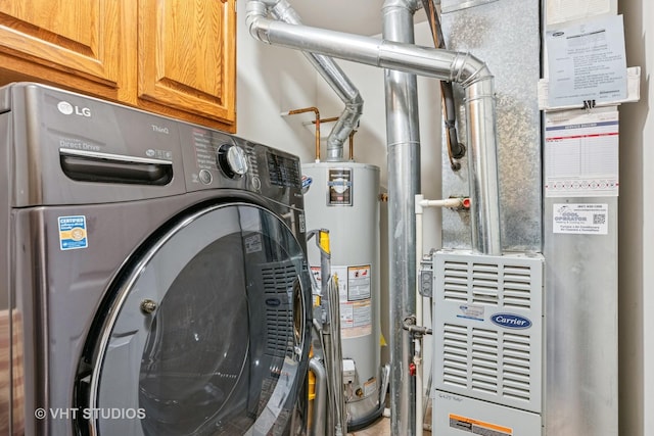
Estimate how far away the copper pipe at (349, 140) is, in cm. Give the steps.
Endpoints: (311, 120), (354, 160)
Physical size ~ 34.4 cm
Apparent size = sqrt((354 - 311)**2 + (160 - 120)**2) = 59 px
Focal length ~ 350 px
Depth = focal length * physical size / apparent size = 350 * 34.4 / 59 = 204.1 cm
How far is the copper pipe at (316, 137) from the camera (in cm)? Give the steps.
Endpoints: (284, 112), (319, 161)
Physical size ~ 35.2 cm
Apparent size = sqrt((319 - 284)**2 + (161 - 112)**2) = 60 px
Depth = focal length * physical size / apparent size = 350 * 35.2 / 60 = 205.3 cm
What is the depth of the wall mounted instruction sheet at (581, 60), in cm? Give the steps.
Endpoints: (598, 16), (598, 104)
Physical size ~ 25.8 cm
Apparent size = 104 - 16 = 88 px
Depth = focal length * physical size / apparent size = 350 * 25.8 / 88 = 102.6 cm
